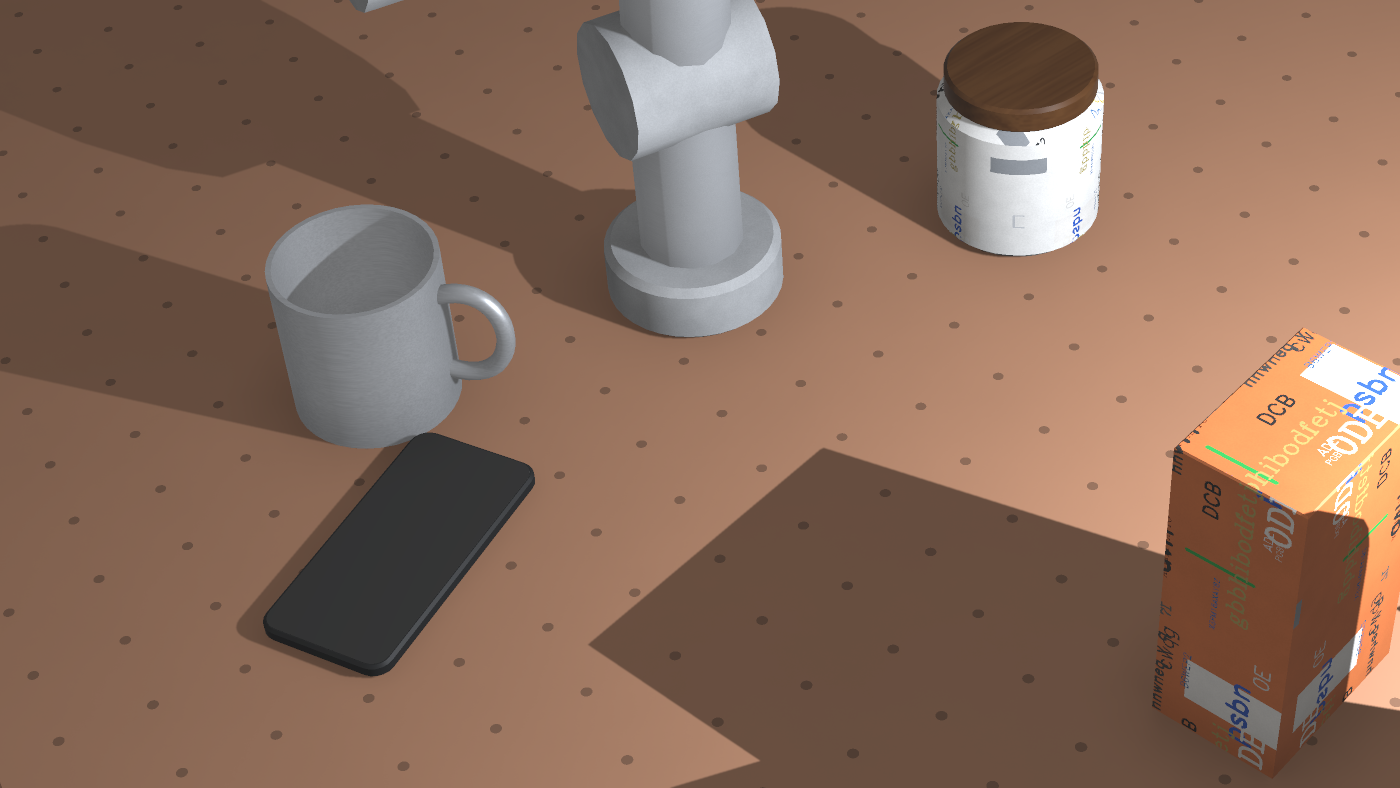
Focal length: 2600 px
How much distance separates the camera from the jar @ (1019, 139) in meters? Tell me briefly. 1.37 m or so.
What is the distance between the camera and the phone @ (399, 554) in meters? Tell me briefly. Looks like 1.29 m.
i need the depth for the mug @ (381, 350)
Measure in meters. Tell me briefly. 1.31 m.
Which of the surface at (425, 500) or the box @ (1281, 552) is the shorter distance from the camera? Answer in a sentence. Pretty sure it's the box @ (1281, 552).
